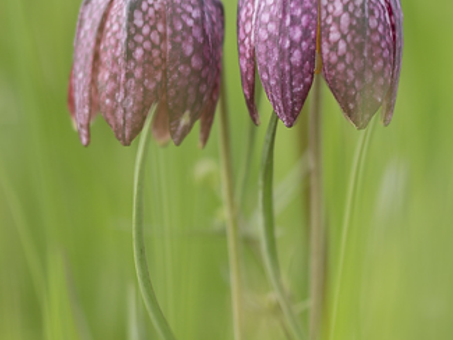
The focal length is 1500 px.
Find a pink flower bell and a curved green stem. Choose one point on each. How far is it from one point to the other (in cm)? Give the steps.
Pink flower bell: pixel (322, 34), depth: about 31.8 cm
Curved green stem: pixel (226, 159), depth: about 33.9 cm
Gap across the image: about 3.4 cm
Depth gap = 33.9 - 31.8 = 2.1 cm
Total distance = sqrt(gap across the image^2 + depth gap^2) = sqrt(3.4^2 + 2.1^2) = 4.0 cm
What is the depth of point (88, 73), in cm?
34.2
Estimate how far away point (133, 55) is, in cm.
33.1
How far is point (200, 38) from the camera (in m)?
0.331
